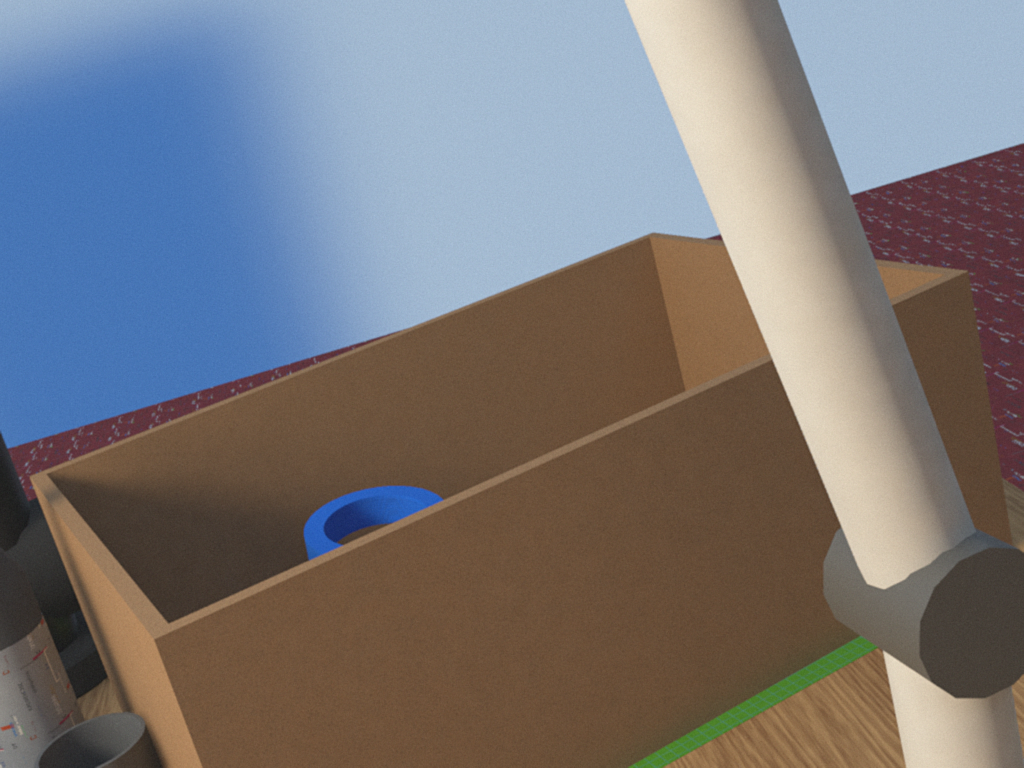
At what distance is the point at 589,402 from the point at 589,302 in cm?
9.4

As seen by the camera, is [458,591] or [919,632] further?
[458,591]

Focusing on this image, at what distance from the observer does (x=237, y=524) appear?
46.37 inches

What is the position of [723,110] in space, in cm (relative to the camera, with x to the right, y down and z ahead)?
(8.6, -11.1, 57.3)

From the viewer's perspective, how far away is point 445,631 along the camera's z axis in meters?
0.838

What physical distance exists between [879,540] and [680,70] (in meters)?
0.237

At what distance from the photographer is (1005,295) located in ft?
14.088

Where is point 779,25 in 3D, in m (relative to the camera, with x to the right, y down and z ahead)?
(0.108, -0.145, 0.572)

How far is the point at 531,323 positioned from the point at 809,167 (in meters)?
0.702

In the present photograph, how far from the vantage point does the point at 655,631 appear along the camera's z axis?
910 millimetres

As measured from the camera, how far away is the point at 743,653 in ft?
3.109

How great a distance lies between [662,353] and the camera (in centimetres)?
134.9

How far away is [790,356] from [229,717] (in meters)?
0.377

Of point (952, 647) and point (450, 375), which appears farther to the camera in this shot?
point (450, 375)

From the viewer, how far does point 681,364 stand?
4.452 ft

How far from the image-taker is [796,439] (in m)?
0.939

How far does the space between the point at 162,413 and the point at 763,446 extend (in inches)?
189.61

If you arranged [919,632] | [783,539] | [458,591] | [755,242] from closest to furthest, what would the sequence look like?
[755,242] → [919,632] → [458,591] → [783,539]

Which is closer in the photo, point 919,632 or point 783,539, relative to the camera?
point 919,632

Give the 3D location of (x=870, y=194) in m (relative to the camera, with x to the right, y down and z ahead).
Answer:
(1.490, -0.788, 5.875)

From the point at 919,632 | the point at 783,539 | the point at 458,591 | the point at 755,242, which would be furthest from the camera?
the point at 783,539

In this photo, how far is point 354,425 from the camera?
1.213m

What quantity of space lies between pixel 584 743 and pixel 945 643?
0.314 metres
